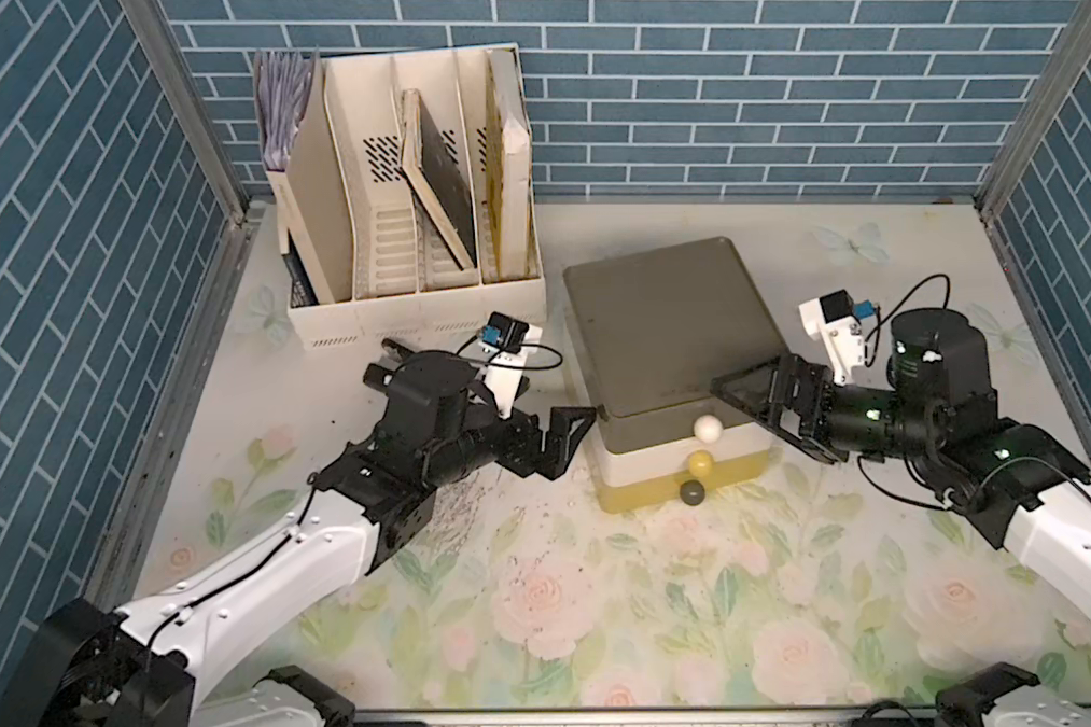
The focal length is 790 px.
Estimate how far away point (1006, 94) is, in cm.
112.5
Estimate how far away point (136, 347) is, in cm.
100.5
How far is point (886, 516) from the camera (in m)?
0.92
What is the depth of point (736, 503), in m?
0.93
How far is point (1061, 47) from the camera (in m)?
1.05
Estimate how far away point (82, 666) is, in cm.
45.6
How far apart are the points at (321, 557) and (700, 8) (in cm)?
78.4
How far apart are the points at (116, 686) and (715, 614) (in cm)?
58.1
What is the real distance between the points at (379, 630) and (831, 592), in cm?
48.7
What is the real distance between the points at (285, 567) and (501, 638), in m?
0.38
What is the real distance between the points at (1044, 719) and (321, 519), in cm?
56.8
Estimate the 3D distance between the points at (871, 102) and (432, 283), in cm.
67.7
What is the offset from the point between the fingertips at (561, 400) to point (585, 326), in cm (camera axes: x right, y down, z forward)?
2.5, -7.7, -0.3
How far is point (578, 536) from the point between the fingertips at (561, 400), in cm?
17.9
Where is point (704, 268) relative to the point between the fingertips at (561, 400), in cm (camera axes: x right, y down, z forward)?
15.8, -13.8, 5.1
